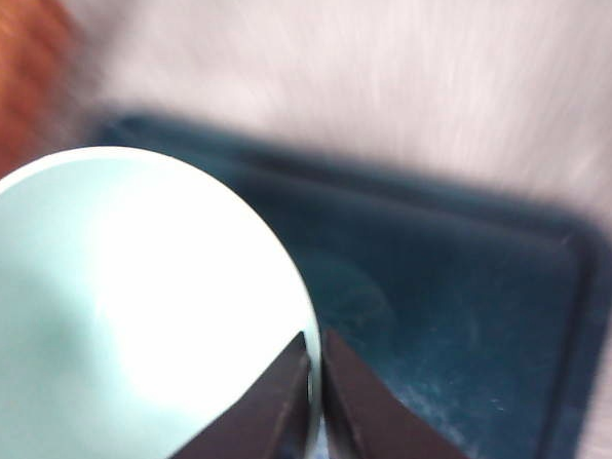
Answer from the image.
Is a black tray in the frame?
Yes.

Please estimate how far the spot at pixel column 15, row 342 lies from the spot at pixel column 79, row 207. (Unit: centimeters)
5.2cm.

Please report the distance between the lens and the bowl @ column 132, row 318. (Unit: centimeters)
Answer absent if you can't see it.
17.4cm.

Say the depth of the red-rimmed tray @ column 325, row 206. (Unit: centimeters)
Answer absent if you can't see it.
absent

